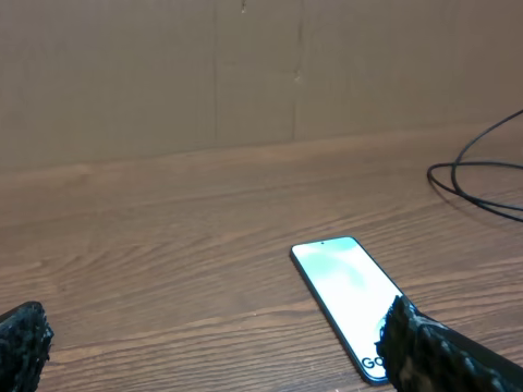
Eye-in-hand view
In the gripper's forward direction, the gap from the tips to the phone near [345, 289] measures 18.1 cm.
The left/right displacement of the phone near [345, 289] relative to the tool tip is 11.3 cm to the right.
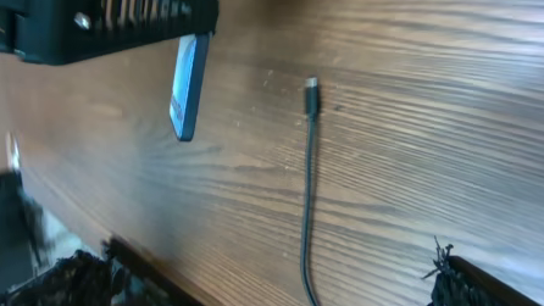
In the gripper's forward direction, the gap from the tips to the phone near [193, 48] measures 14.5 cm.
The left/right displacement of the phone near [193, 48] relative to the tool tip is 4.6 cm to the left.
